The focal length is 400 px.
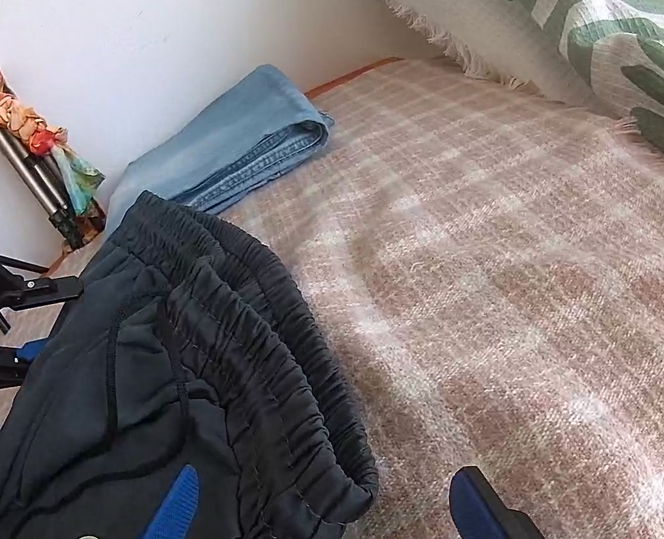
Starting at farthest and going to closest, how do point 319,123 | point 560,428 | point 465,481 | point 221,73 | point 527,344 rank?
point 221,73
point 319,123
point 527,344
point 560,428
point 465,481

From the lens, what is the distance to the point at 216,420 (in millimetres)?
157

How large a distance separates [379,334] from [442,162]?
144 millimetres

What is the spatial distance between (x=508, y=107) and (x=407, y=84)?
14.4cm

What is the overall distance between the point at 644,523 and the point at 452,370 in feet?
0.302

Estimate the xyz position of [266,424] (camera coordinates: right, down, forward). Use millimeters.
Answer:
(-24, 55, 136)

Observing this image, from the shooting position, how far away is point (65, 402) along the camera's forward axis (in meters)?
0.179

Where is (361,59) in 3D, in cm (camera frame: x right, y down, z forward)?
(4.6, -32.5, 55.3)

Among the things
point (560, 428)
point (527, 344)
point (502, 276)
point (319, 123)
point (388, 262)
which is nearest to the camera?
point (560, 428)

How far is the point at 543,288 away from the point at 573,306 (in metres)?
0.016

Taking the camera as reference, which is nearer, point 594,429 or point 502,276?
point 594,429

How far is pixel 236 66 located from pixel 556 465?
0.579 meters

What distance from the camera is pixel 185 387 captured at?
0.167 meters

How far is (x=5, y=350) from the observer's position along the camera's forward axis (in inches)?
9.28

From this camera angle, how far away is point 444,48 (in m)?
0.390

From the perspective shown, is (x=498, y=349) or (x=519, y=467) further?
(x=498, y=349)

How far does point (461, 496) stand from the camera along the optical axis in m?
0.088

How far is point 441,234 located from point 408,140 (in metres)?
0.129

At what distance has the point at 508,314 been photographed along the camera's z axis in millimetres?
155

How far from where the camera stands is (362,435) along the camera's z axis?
119 mm

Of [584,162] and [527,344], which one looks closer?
[527,344]

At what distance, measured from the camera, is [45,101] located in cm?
43.8

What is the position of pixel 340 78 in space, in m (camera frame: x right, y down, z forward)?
(0.015, -0.291, 0.555)
